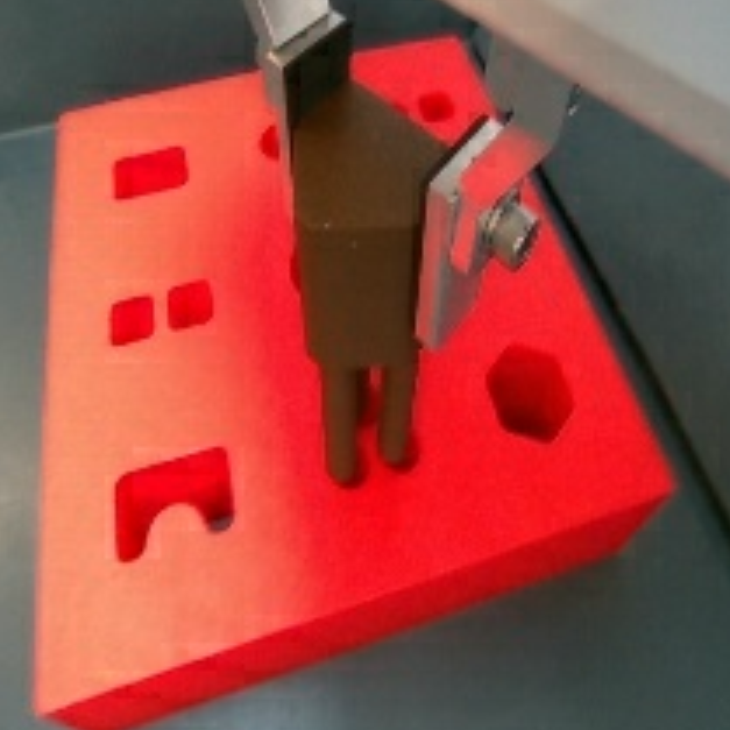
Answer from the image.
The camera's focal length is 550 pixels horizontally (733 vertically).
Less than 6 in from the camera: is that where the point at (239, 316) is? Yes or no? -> No
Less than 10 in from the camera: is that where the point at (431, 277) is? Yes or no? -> Yes
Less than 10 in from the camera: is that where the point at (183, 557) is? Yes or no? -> Yes
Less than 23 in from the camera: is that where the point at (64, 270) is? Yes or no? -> Yes
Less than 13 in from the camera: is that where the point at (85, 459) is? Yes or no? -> Yes
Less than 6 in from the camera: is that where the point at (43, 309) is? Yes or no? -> No
